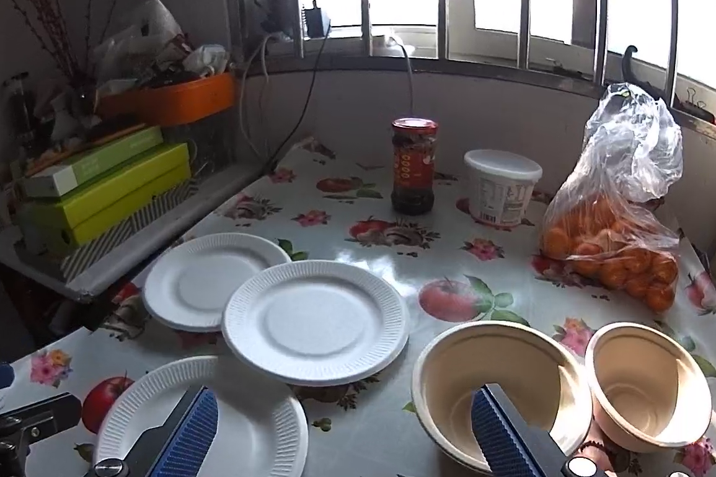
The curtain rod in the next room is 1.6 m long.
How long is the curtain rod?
1.6 m

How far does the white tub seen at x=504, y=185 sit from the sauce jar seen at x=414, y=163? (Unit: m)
around 0.129 metres

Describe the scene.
A table with a fruit and flower patterned cover stands by a barred window. On it are white plates, two tan bowls, a jar with a red lid, a white tub and a plastic bag of orange fruit. Green boxes and an orange container are piled up on the left.

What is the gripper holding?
Nothing

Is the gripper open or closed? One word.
Open

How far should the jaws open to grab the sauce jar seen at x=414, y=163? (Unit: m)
around 0.059 metres

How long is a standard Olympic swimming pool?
50 metres

